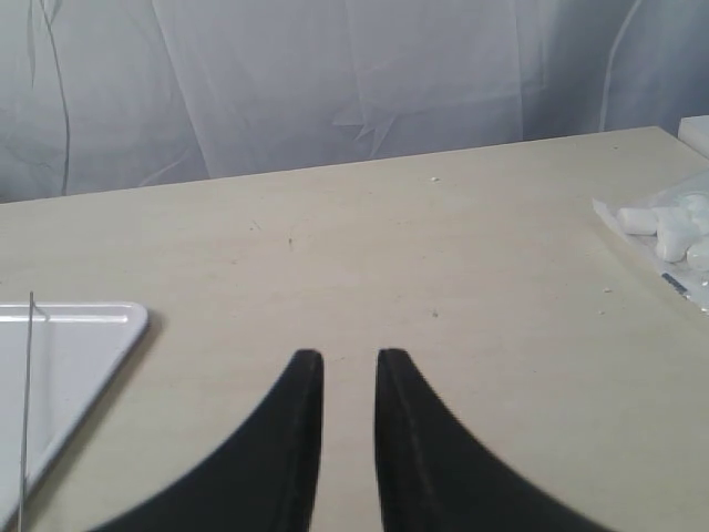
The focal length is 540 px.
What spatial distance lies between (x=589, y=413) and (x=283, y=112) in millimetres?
582

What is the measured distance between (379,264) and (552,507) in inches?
16.42

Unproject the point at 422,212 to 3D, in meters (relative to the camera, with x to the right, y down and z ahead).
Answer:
(0.070, -0.031, 0.551)

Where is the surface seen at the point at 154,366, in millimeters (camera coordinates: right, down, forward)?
(-147, 91, 406)

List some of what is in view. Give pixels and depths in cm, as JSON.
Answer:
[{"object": "skewer", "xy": [26, 412], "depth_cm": 38.0}, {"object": "tray", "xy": [78, 334], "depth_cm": 44.9}]

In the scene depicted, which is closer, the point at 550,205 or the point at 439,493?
the point at 439,493

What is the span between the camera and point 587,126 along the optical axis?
772 mm

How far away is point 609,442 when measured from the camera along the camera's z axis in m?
0.30

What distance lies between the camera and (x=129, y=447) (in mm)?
346

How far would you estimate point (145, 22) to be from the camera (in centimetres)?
71.1

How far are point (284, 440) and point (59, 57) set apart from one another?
0.82m

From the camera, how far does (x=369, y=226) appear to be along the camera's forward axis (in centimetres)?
54.1

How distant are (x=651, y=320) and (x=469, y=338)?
0.12 meters

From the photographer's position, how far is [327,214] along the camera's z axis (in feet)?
1.89

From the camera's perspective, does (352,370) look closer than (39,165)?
Yes

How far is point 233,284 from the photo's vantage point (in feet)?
1.59

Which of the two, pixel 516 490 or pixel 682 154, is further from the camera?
pixel 682 154

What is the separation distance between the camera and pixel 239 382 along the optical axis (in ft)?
1.25
